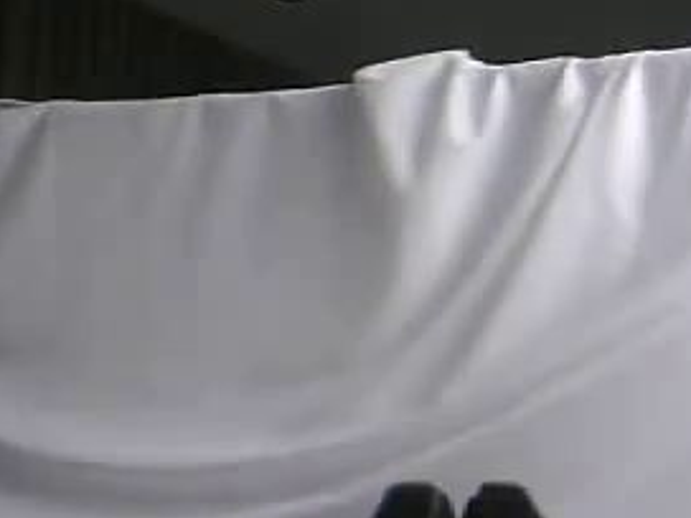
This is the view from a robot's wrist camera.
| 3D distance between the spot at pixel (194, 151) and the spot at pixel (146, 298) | 20.2 cm. |
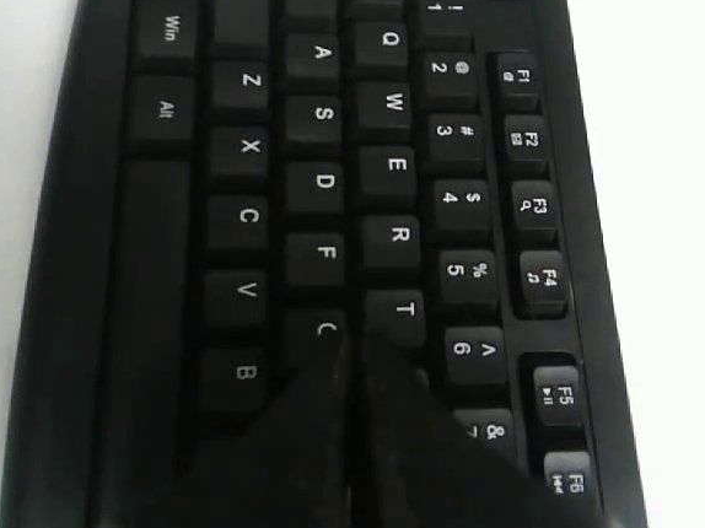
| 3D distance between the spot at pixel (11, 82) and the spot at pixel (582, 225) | 16.2 cm. |
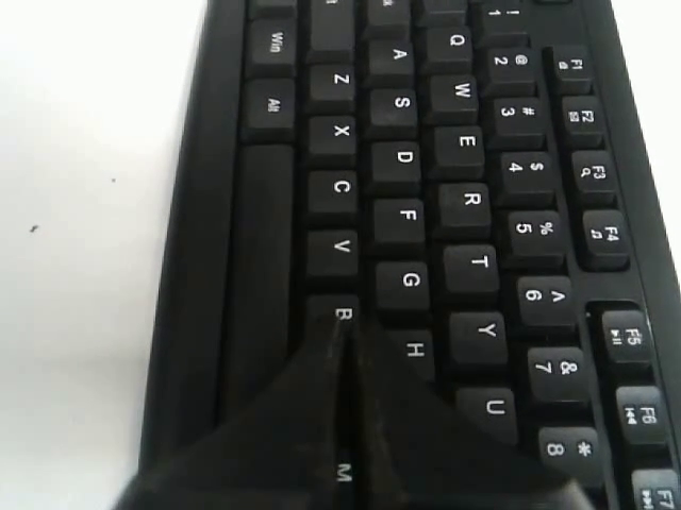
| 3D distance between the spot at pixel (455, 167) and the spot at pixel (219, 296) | 7.8 cm. |
